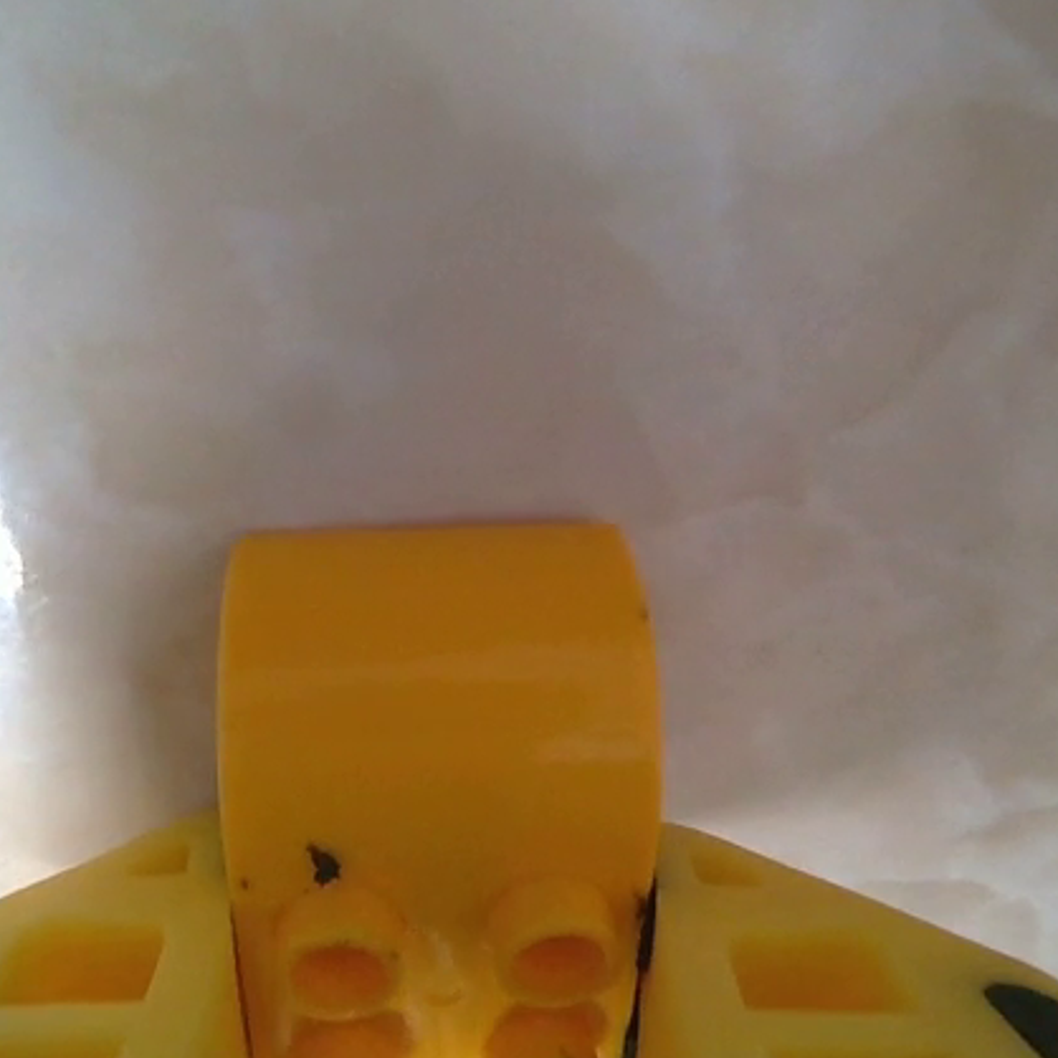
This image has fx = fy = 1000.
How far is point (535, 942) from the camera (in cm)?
7.3
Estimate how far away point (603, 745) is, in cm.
7.3
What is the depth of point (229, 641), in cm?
7.3
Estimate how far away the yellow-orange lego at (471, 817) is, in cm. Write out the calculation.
Physical size ≈ 3.2 cm
Edges: (224, 817), (659, 817)
Size in pixels = 659 - 224 = 435 px
Distance from the camera = focal length · physical size / size in pixels = 1000 · 3.2 / 435 = 7.4 cm
